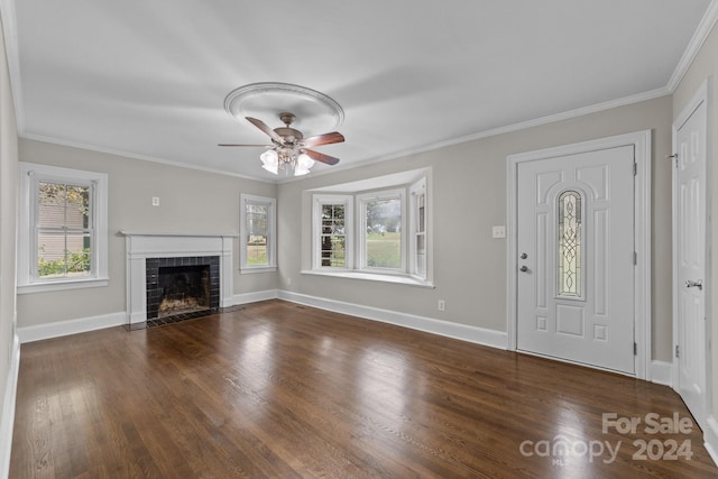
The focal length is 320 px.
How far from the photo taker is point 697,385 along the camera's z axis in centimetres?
205

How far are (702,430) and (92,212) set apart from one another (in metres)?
6.09

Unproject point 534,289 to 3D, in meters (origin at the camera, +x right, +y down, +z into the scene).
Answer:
(1.77, 0.51, 3.19)

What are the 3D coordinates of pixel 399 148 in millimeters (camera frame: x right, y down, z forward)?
(532, -1180, 4113)

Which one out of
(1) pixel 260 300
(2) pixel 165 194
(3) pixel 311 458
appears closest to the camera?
(3) pixel 311 458

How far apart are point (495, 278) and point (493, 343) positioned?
70 cm

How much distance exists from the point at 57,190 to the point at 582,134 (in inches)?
229

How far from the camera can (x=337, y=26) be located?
71.3 inches

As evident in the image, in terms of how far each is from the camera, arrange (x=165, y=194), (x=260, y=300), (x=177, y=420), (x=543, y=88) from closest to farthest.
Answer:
1. (x=177, y=420)
2. (x=543, y=88)
3. (x=165, y=194)
4. (x=260, y=300)

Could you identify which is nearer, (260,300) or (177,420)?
(177,420)

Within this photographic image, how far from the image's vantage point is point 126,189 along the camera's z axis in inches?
169

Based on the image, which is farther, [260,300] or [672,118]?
[260,300]

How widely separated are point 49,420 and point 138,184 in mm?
3237

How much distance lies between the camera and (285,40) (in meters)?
1.94

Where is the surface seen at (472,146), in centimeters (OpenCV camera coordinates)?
(130, -106, 361)

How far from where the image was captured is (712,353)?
1.77 m

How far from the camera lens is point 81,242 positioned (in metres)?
4.02

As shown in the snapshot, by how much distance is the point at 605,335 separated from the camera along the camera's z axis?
9.30 feet

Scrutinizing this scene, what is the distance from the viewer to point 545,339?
3.12m

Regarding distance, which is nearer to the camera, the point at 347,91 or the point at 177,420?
the point at 177,420

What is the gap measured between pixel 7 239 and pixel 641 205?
4739mm

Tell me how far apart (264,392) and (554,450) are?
1.93 m

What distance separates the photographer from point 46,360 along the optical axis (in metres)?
3.03
